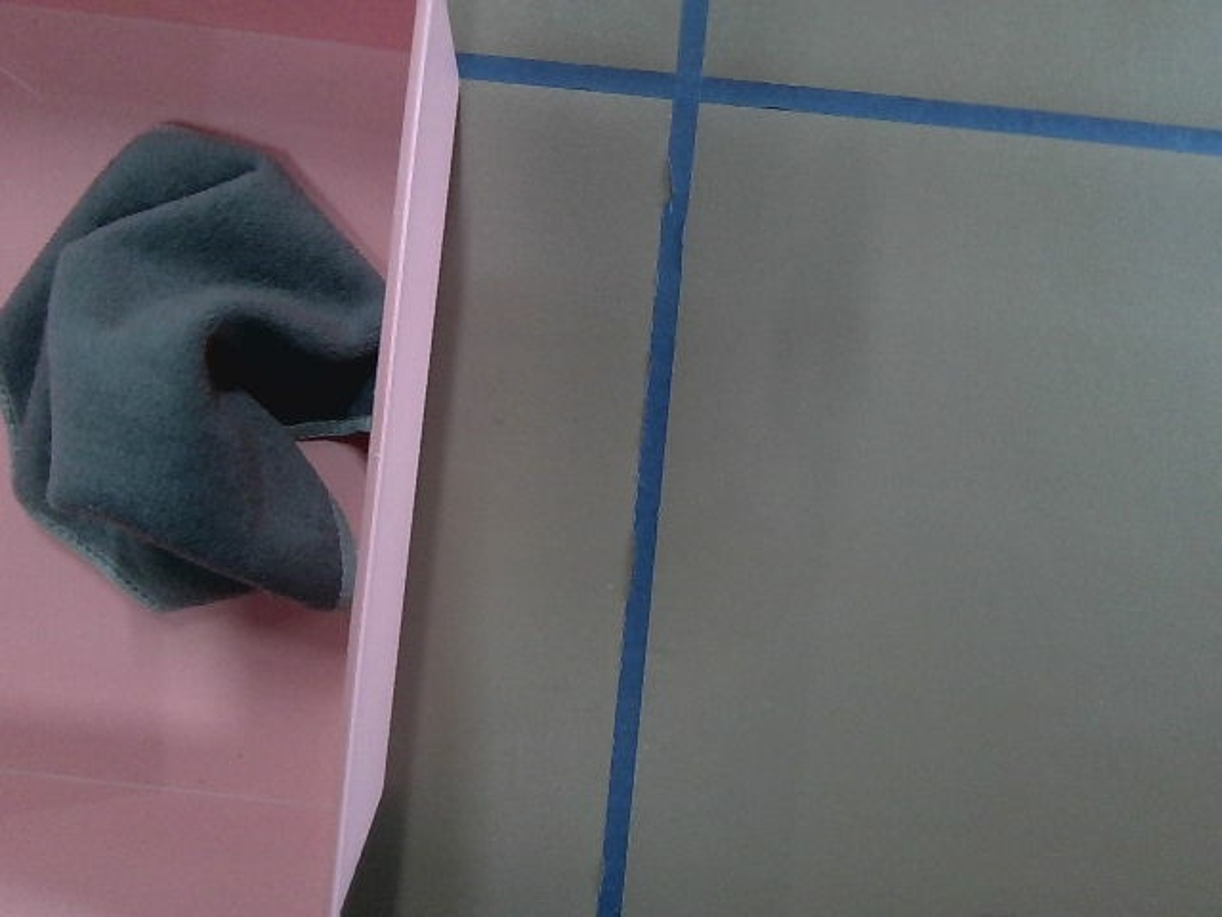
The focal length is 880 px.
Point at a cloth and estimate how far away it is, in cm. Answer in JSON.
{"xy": [188, 333], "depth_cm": 28.9}
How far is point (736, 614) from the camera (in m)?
0.36
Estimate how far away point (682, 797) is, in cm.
36.4
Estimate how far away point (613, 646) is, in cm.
36.1
